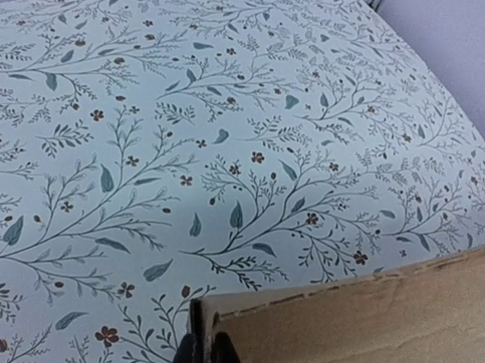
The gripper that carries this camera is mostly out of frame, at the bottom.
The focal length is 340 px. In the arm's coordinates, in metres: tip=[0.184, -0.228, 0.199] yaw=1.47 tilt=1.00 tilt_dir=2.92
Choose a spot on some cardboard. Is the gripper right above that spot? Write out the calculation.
Cardboard: at (360, 347)
Going straight down, the gripper lands at: (205, 349)
Gap right in the image ≈ 0.083 m
Gap up in the image ≈ -0.003 m
Image right, in the arm's axes = (cos(yaw), sin(yaw)) = (cos(1.47), sin(1.47)) = (0.101, 0.995)
Image up, in the arm's axes = (-sin(yaw), cos(yaw)) = (-0.995, 0.101)
Move = gap right * image right + gap up * image up = 0.083 * (0.101, 0.995) + (-0.003) * (-0.995, 0.101) = (0.011, 0.082) m
Goal = tip + move = (0.184, -0.228) + (0.011, 0.082) = (0.195, -0.146) m
Distance to move = sqrt(0.011^2 + 0.082^2) = 0.083 m
Lined up (within 0.02 m)? 0.083 >= 0.02, so no
